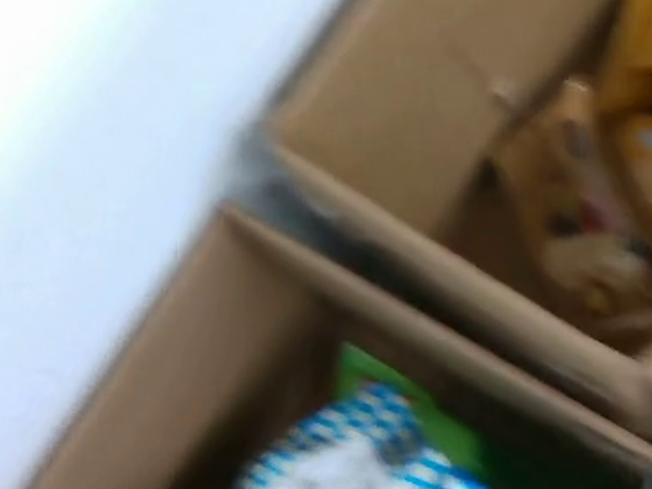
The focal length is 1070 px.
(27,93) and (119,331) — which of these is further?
(119,331)

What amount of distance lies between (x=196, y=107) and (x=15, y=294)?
0.296ft

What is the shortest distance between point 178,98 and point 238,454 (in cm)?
19.5

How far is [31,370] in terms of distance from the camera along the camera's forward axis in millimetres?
380

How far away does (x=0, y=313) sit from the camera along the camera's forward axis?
355mm

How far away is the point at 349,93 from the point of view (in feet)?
1.376

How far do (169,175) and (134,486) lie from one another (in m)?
0.142

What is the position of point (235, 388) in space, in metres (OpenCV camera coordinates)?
(-0.040, 0.064, 0.472)

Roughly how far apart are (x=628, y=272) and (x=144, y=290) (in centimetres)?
20.5

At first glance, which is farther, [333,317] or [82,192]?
[333,317]

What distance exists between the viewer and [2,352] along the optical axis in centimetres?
36.4

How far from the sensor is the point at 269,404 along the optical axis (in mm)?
498

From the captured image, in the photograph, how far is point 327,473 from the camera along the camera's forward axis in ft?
1.265

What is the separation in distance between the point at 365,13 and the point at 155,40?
9.2cm

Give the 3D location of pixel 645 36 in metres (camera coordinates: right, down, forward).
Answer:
(0.141, -0.092, 0.486)

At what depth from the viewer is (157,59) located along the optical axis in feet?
1.163

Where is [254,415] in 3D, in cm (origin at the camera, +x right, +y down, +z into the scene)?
(-3.3, 7.9, 49.4)

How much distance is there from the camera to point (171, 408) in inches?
17.36

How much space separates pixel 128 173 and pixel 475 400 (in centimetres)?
17.6

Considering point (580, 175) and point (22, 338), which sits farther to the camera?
point (580, 175)

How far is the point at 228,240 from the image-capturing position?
424 millimetres
